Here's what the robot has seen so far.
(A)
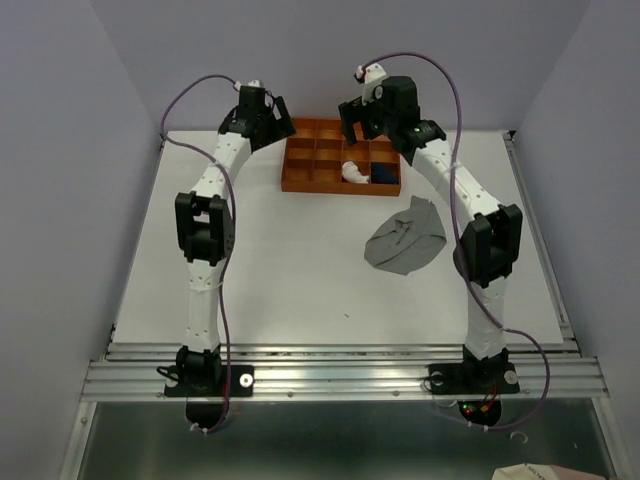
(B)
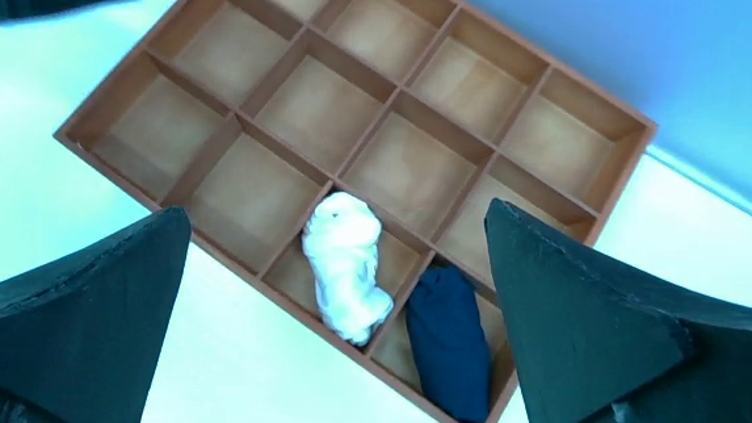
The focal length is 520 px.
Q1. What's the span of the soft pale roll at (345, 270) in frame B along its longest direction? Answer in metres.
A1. 0.100

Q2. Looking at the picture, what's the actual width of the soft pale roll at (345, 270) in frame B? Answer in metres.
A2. 0.045

